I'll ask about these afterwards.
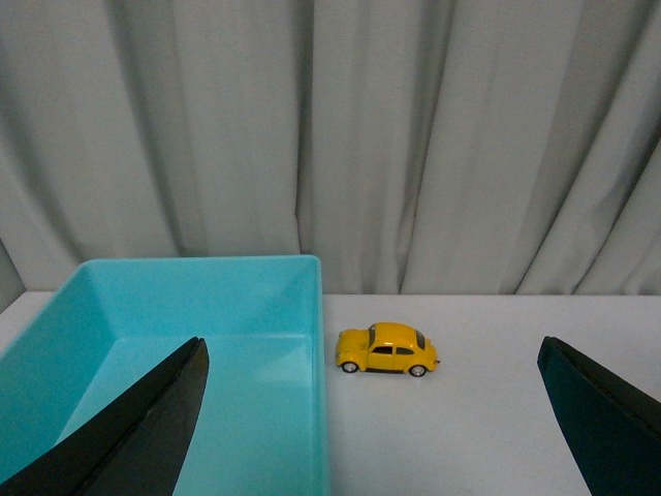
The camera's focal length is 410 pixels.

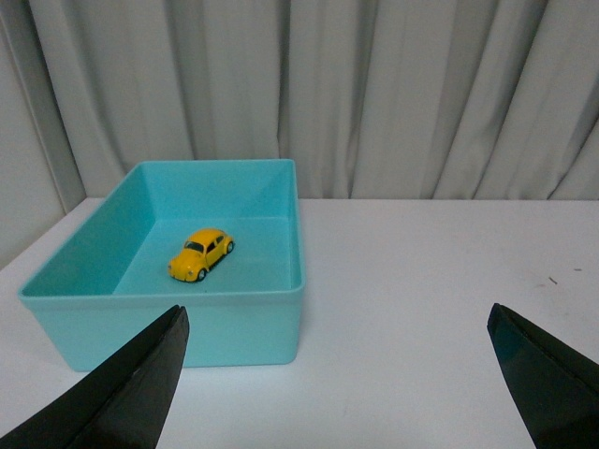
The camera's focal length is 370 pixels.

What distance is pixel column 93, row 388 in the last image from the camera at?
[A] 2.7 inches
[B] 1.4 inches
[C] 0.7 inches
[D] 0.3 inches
[A]

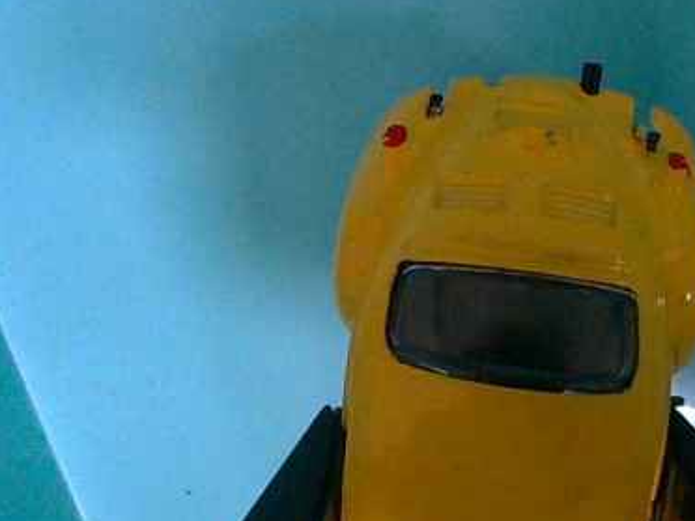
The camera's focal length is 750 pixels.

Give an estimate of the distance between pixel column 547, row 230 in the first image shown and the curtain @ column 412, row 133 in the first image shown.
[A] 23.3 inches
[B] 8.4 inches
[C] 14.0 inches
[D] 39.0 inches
[B]

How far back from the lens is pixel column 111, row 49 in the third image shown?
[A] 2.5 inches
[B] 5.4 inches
[B]

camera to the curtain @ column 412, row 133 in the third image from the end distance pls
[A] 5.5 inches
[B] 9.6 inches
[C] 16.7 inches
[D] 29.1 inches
[C]

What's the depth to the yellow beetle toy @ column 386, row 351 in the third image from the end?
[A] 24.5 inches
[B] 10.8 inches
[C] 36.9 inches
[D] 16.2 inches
[D]

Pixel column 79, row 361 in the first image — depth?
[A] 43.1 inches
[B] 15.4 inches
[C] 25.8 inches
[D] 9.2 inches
[B]

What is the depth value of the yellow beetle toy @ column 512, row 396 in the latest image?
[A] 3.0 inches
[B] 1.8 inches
[A]

